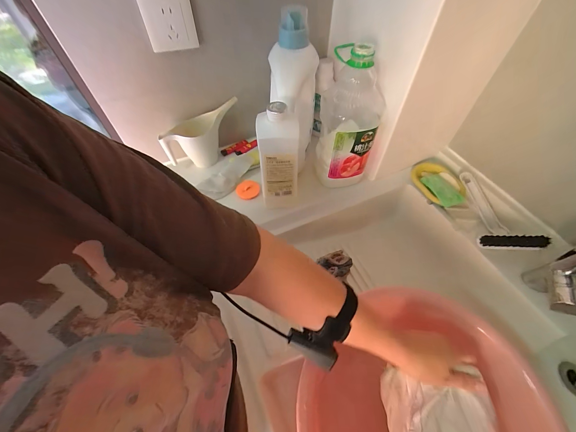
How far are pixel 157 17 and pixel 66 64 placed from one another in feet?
0.610

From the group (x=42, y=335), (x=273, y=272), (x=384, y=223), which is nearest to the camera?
(x=42, y=335)

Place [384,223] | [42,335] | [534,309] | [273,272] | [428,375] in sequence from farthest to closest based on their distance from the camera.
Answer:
[384,223]
[534,309]
[428,375]
[273,272]
[42,335]

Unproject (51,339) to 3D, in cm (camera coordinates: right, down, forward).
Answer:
(-12.4, 6.4, 13.4)

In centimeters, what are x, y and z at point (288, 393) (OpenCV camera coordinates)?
(0.1, 33.3, 48.1)

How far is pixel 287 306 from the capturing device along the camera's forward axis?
1.069ft

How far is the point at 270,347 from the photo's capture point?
453 millimetres

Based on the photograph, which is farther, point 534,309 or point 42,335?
point 534,309

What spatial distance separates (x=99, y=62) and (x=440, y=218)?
2.706 feet

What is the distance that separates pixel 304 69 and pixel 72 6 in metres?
0.422

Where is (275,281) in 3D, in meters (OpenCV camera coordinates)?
(-0.016, 0.081, 0.315)

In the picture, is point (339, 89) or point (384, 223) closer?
point (339, 89)

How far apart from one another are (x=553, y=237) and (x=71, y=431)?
725 millimetres

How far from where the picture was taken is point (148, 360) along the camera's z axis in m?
0.172

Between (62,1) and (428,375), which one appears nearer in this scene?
(428,375)

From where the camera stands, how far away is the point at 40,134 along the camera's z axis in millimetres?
157

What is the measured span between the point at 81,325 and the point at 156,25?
543 mm

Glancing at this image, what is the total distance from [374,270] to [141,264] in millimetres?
661

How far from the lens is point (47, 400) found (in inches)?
5.10

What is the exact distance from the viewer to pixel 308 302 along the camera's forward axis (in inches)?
12.54

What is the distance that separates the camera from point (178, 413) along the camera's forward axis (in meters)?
0.177

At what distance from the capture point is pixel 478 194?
61.9 centimetres

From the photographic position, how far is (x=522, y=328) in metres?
0.521
